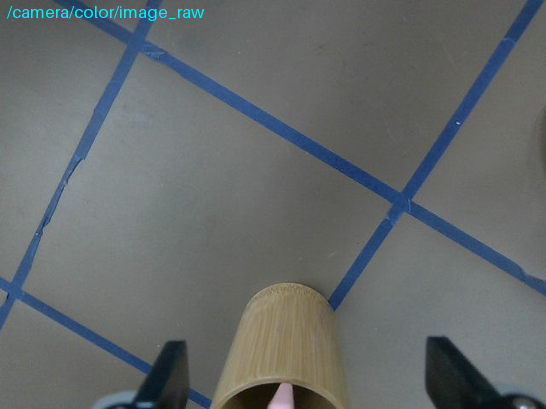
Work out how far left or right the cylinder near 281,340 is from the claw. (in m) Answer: 0.008 m left
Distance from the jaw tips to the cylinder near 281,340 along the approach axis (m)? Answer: 0.074 m
